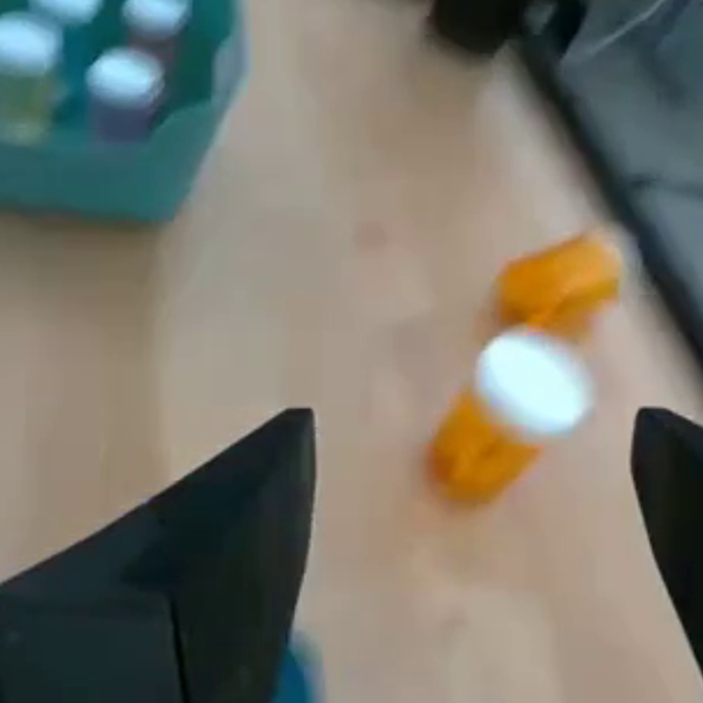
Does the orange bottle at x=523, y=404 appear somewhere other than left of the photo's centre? yes
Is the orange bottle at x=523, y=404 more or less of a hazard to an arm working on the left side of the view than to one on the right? less
